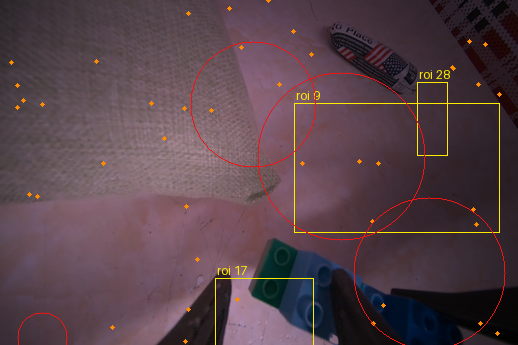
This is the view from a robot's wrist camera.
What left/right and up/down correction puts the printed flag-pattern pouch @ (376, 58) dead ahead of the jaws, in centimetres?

14.0 centimeters right and 9.7 centimeters up

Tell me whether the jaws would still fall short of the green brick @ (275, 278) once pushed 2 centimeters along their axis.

nope

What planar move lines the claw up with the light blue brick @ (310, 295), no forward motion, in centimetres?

1.5 centimeters right and 0.5 centimeters down

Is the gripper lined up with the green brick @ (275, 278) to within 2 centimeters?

yep

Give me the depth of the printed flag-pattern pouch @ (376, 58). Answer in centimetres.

27.9 centimeters

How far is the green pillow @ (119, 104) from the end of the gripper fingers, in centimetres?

9.9 centimeters

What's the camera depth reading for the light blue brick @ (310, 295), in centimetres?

9.4 centimeters

